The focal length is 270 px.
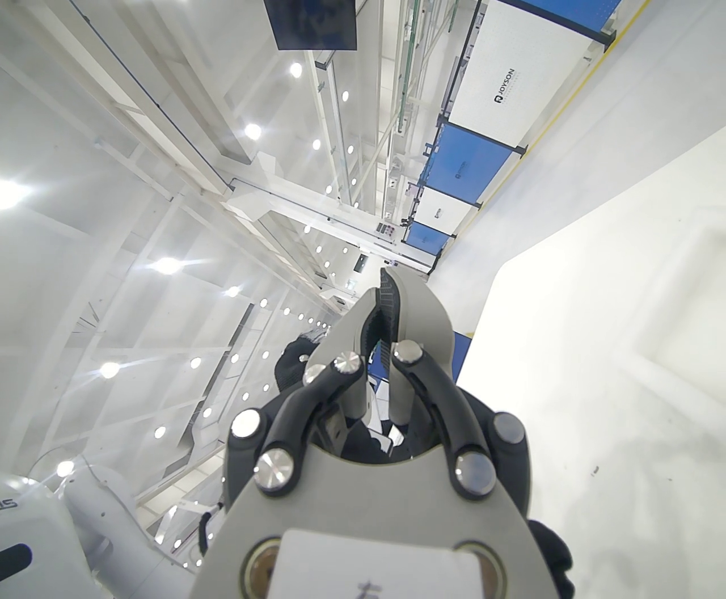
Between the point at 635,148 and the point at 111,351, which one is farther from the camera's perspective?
the point at 111,351

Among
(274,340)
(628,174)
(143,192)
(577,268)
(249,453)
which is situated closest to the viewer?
(249,453)

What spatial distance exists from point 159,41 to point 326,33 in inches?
56.93

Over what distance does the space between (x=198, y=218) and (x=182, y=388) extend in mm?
2661

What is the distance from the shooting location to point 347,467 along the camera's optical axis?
0.197 feet

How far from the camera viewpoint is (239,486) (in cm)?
6.1

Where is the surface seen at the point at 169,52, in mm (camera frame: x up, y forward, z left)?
(2021, 2229, 1593)

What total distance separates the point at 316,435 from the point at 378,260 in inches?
206.27

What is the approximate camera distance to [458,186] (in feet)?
11.907

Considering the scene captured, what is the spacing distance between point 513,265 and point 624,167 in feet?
4.106

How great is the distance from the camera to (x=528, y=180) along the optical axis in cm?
257.5

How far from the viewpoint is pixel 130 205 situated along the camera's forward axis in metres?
2.618

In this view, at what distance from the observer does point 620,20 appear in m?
1.739

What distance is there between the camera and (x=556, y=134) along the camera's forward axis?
2310 mm

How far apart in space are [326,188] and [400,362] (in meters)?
5.770

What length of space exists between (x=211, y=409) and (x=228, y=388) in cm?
44.4

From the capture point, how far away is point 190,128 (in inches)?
110.75

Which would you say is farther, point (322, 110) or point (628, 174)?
point (322, 110)

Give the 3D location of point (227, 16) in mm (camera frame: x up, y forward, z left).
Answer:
(2664, 2533, 1232)

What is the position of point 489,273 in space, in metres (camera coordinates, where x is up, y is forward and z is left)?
(0.103, 2.509, -1.281)

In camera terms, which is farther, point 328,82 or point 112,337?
point 328,82

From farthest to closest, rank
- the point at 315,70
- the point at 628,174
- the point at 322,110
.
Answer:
the point at 322,110, the point at 315,70, the point at 628,174

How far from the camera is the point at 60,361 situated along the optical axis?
2.455 m
